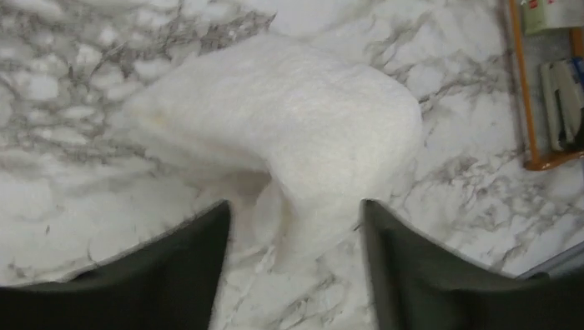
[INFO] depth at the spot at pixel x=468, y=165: 52.0 cm
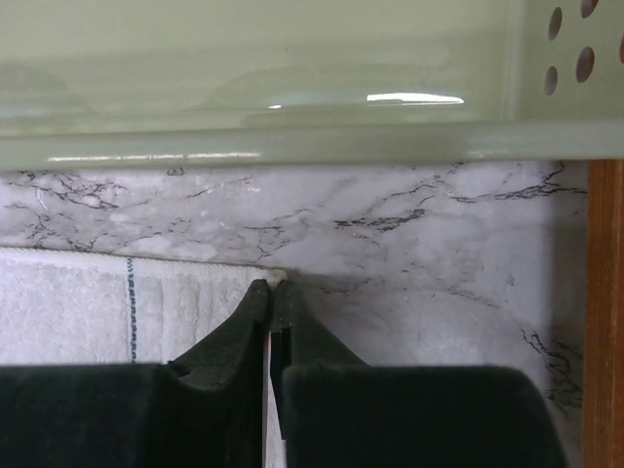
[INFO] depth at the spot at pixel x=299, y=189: 15.0 cm
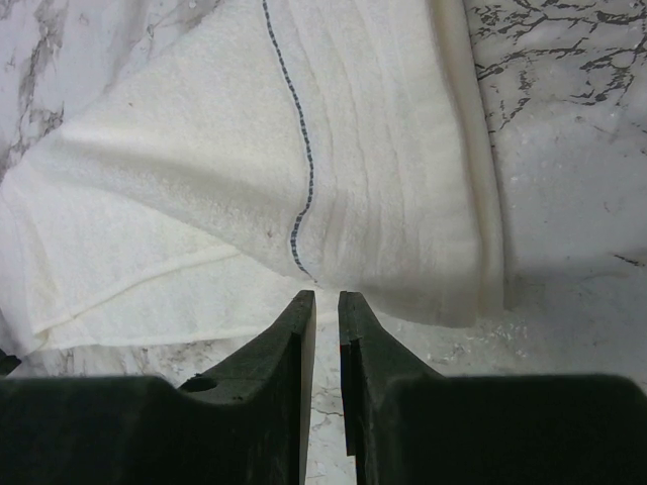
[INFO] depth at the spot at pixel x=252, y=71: 18.9 cm
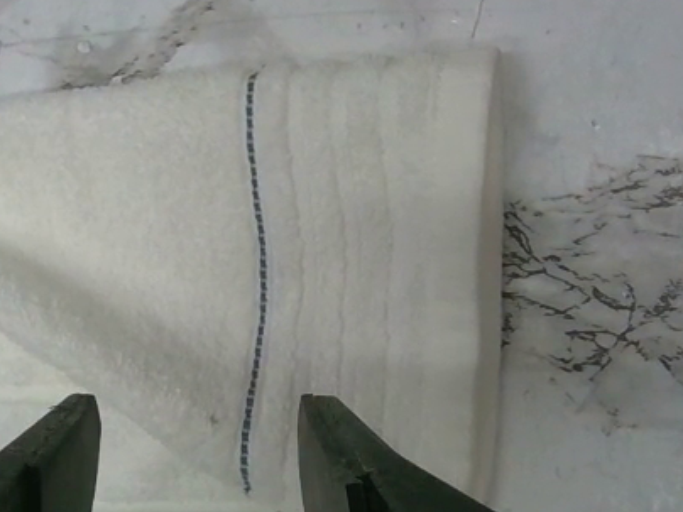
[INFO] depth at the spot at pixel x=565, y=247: 21.9 cm
